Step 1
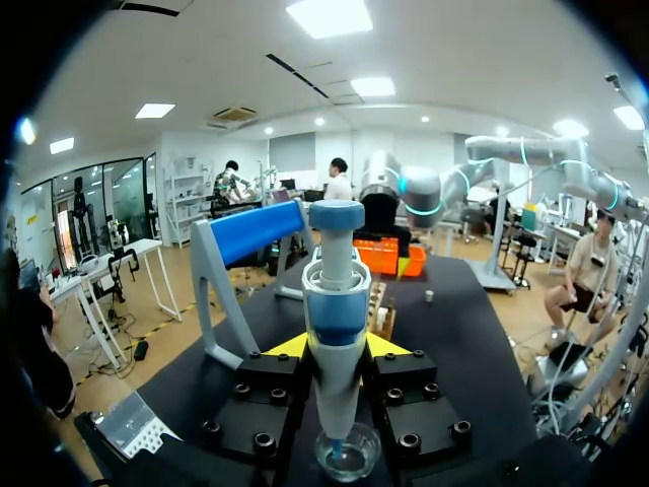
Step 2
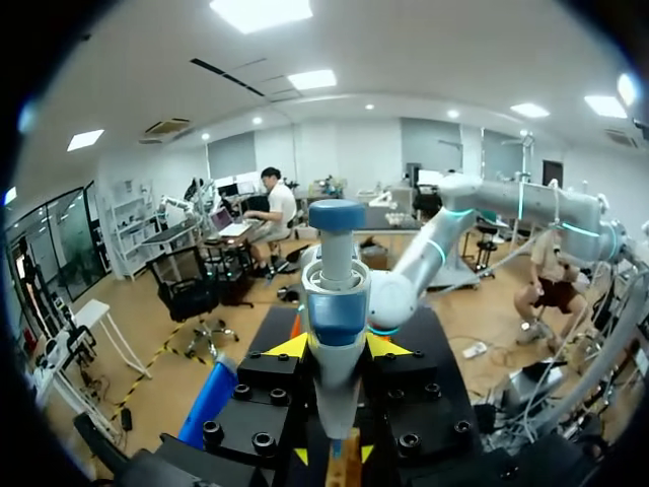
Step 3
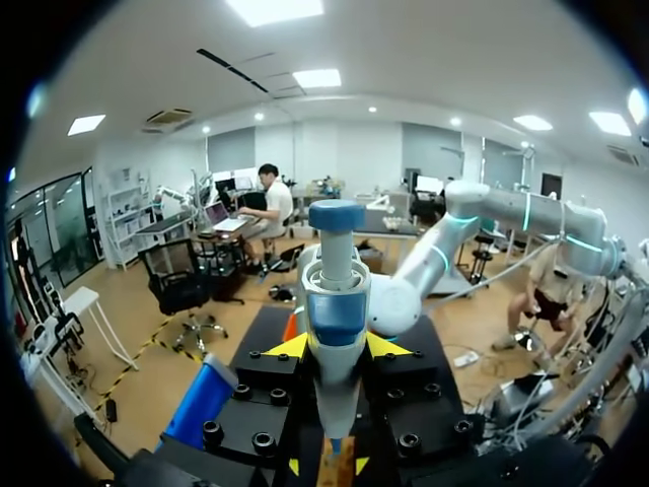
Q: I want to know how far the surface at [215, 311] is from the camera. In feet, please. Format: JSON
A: {"estimate_ft": 6.2}
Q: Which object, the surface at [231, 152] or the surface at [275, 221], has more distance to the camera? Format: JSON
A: {"estimate": "surface at [231, 152]"}
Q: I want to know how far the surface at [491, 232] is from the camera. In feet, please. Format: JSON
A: {"estimate_ft": 6.7}
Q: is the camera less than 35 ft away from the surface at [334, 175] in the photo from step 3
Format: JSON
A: {"estimate": true}
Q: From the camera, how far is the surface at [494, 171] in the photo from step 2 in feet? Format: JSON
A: {"estimate_ft": 14.5}
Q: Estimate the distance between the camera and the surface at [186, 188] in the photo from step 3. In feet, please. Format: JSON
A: {"estimate_ft": 14.7}
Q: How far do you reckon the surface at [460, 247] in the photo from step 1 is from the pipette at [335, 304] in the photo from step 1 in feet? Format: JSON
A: {"estimate_ft": 13.8}
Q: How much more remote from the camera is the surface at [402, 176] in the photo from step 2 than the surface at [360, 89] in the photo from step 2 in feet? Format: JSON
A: {"estimate_ft": 7.1}
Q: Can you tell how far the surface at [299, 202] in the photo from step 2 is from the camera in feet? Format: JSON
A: {"estimate_ft": 13.8}
